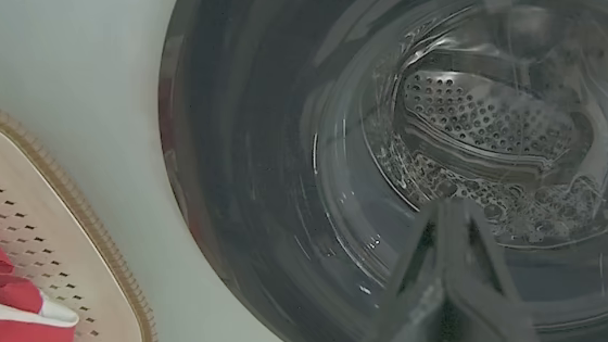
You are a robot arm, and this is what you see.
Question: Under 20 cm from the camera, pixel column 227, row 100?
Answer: no

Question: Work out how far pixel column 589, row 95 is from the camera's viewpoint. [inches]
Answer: Pixel column 589, row 95 sits about 13.5 in away.

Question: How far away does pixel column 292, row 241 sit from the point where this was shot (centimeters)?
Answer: 44.5 cm or so.

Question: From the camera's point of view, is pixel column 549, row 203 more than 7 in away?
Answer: yes

